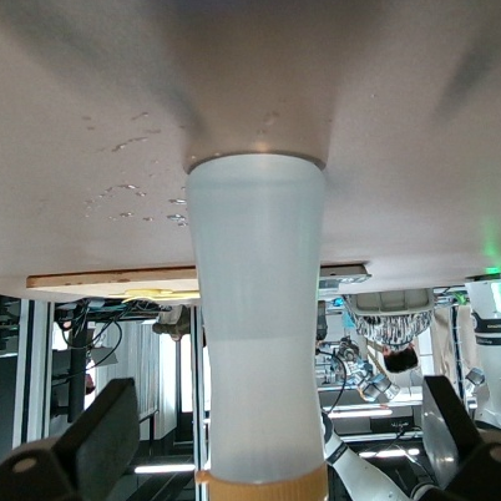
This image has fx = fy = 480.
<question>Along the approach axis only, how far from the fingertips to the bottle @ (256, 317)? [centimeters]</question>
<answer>5.7</answer>
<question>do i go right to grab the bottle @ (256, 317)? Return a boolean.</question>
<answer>false</answer>
